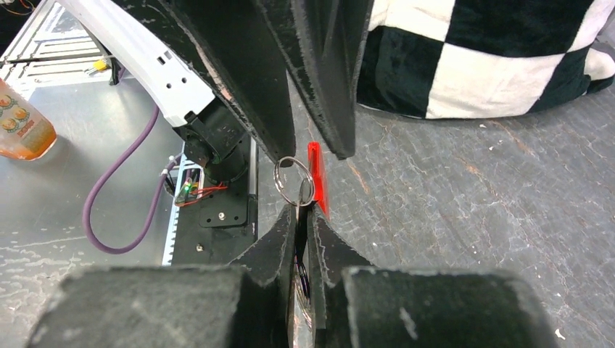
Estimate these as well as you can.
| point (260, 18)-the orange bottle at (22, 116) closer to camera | point (260, 18) |
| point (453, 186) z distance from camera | 46.8 cm |
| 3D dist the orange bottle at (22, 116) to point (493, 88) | 72.4 cm |
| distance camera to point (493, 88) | 45.7 cm |
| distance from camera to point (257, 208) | 47.0 cm |
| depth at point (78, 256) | 44.1 cm |
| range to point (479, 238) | 42.3 cm |
